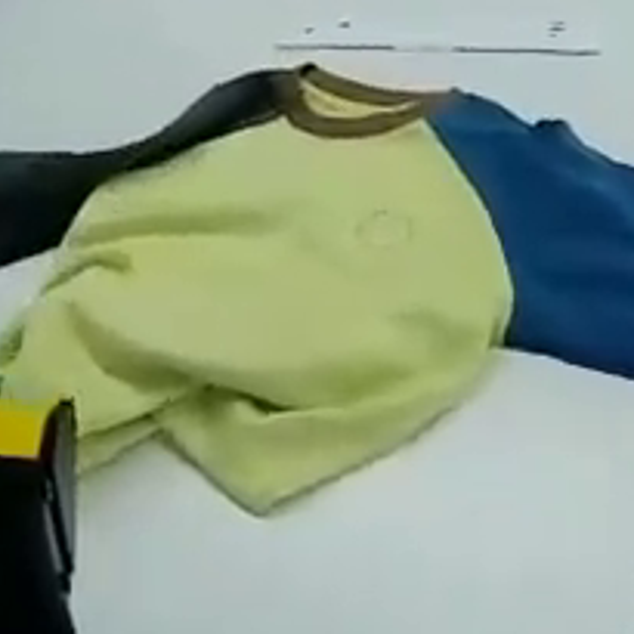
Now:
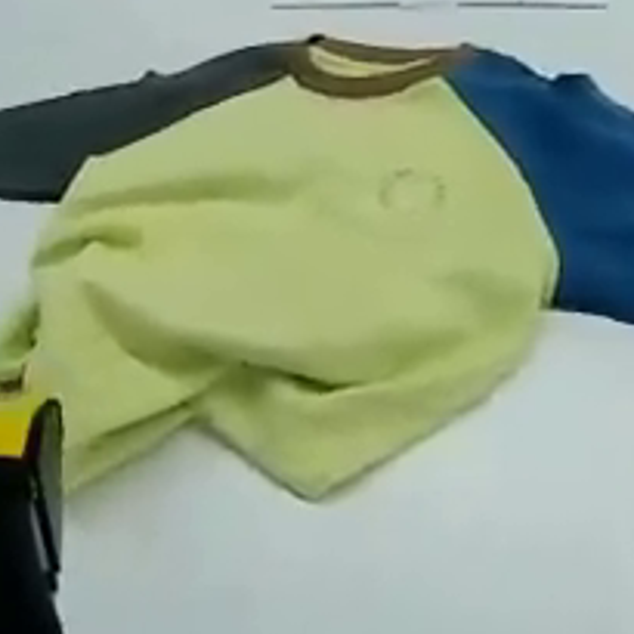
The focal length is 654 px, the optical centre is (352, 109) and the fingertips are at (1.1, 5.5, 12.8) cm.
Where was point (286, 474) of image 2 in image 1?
[235, 489]
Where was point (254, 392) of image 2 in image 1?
[214, 412]
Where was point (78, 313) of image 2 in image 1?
[58, 330]
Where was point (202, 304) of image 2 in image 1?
[178, 327]
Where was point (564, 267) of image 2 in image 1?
[518, 308]
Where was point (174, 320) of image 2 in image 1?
[151, 341]
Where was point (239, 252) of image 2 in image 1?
[220, 281]
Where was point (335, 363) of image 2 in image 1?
[293, 388]
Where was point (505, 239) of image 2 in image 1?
[465, 279]
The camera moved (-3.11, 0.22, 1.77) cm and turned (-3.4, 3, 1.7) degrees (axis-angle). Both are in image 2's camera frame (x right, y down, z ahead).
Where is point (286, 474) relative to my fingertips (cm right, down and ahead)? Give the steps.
Same point in image 1: (235, 489)
Lens distortion: too large to triangulate
Depth ≈ 22.8 cm
Right of the camera ≈ -2.6 cm
Down from the camera ≈ 14.4 cm
From the fingertips = (right, down, depth) - fingertips = (-2.6, 14.4, 22.8) - (1.1, 5.5, 12.8) = (-3.7, 8.9, 10.0) cm
Is that point where the fingertips would close? no
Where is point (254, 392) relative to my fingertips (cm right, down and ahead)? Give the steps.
Same point in image 1: (214, 412)
Lens distortion: too large to triangulate
Depth ≈ 24.8 cm
Right of the camera ≈ -4.0 cm
Down from the camera ≈ 11.6 cm
From the fingertips = (right, down, depth) - fingertips = (-4.0, 11.6, 24.8) - (1.1, 5.5, 12.8) = (-5.1, 6.1, 12.0) cm
Is that point where the fingertips would close? no
